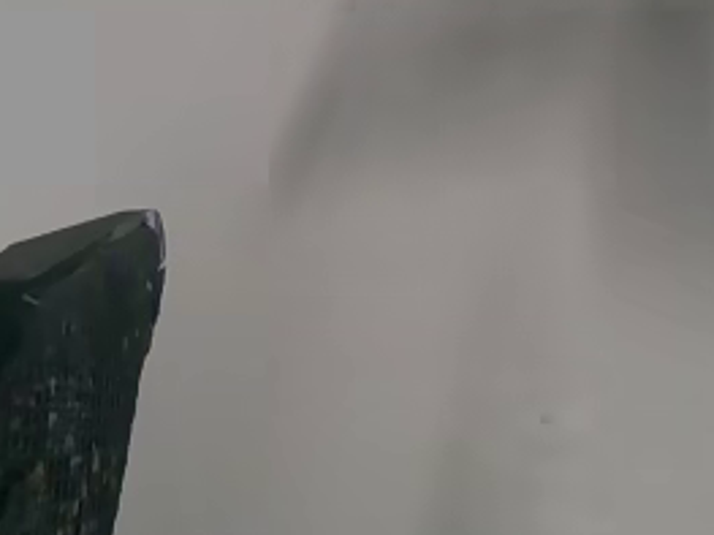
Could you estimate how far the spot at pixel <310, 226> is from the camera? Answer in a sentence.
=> In camera coordinates, the spot at pixel <310, 226> has a depth of 26.4 centimetres.
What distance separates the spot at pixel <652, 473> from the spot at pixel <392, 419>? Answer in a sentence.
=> The straight-line distance between the spot at pixel <652, 473> and the spot at pixel <392, 419> is 5.7 centimetres.
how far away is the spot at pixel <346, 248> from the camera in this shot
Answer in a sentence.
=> Along the camera's viewing axis, the spot at pixel <346, 248> is 26.1 centimetres out.
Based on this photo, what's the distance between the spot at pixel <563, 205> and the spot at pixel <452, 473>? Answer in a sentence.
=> Between the spot at pixel <563, 205> and the spot at pixel <452, 473>, the distance is 8.6 centimetres.
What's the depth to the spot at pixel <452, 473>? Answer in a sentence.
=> The spot at pixel <452, 473> is at a depth of 22.6 centimetres.
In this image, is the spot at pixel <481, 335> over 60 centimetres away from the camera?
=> no
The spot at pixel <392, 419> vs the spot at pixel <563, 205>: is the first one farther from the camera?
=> no
